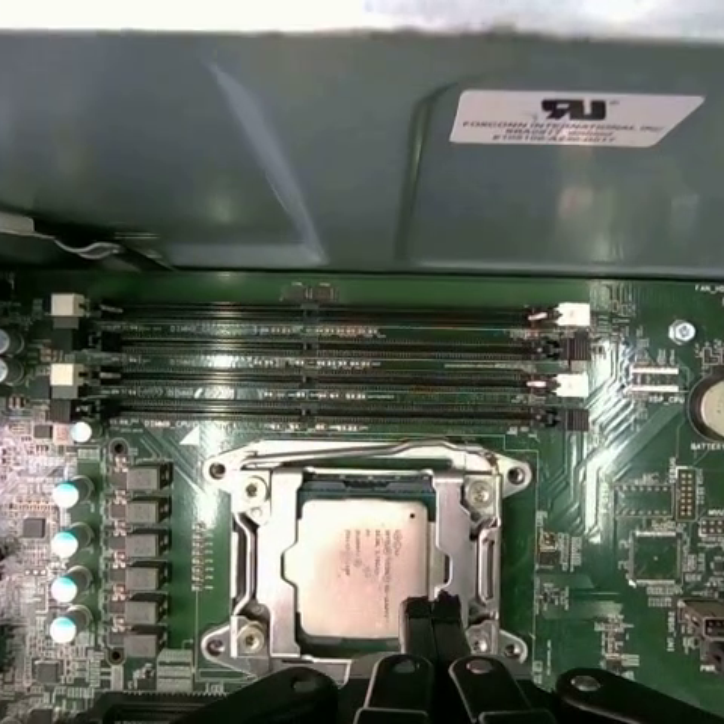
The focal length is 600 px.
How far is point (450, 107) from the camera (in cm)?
7.7
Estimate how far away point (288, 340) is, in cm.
18.7
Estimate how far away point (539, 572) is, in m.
0.19
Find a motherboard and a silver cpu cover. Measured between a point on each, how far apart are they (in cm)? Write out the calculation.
Motherboard: at (186, 483), depth ≈ 18.8 cm
Silver cpu cover: at (337, 539), depth ≈ 18.1 cm
Gap across the image ≈ 5.1 cm
Depth gap = 18.8 − 18.1 = 0.7 cm
Straight-line distance = √(gap across the image² + depth gap²) = √(5.1² + 0.7²) = 5.1 cm
